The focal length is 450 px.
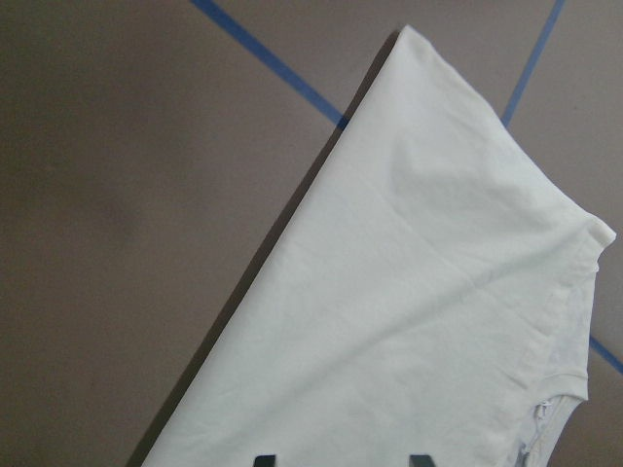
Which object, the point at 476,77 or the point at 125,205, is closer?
the point at 125,205

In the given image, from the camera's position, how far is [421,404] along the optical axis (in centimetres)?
33.1

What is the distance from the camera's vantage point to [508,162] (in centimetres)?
37.2

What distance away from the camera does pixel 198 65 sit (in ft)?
0.854

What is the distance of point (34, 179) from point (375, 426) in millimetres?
257

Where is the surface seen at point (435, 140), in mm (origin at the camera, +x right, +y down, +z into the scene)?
(92, -71, 336)

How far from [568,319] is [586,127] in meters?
0.179

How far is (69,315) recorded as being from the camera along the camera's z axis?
9.10 inches

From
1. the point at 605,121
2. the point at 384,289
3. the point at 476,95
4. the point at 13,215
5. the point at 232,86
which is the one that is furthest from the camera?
the point at 605,121

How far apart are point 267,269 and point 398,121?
5.61 inches

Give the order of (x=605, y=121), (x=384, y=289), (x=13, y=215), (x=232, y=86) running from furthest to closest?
(x=605, y=121)
(x=384, y=289)
(x=232, y=86)
(x=13, y=215)

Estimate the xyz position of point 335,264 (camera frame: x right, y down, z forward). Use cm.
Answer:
(1.5, 1.8, 29.8)

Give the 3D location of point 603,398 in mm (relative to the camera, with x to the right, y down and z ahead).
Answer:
(278, 155, 429)

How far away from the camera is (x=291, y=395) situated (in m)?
0.283

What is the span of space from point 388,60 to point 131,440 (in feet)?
0.945

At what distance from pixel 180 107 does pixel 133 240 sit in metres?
0.079

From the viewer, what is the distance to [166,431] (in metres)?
0.251

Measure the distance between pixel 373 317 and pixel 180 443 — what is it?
0.142 m

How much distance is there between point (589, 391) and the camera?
1.375ft

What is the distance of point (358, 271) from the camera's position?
305 millimetres

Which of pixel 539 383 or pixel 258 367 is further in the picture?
pixel 539 383

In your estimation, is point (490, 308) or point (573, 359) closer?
point (490, 308)

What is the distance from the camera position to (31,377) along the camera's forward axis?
0.223 meters
